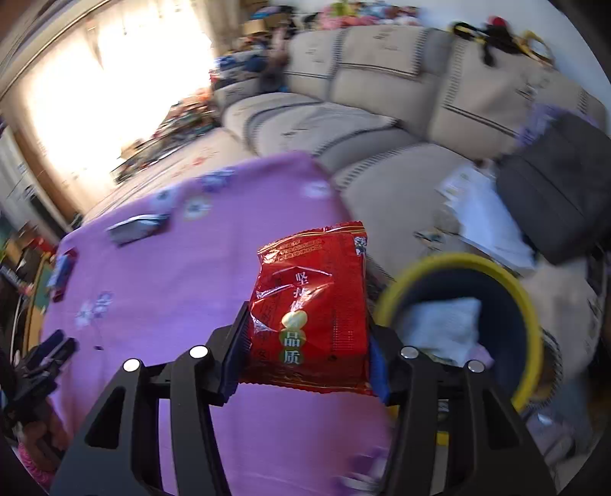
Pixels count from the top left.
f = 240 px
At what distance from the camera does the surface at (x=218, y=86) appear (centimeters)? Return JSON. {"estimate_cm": 168.7}
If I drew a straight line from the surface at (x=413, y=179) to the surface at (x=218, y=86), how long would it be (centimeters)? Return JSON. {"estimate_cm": 200.8}
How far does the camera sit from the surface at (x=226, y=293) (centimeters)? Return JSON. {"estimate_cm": 22.7}
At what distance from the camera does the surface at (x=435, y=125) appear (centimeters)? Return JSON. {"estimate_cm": 81.7}
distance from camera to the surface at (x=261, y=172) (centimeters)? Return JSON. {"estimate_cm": 32.5}
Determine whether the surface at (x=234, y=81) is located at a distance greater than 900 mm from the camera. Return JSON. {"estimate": true}
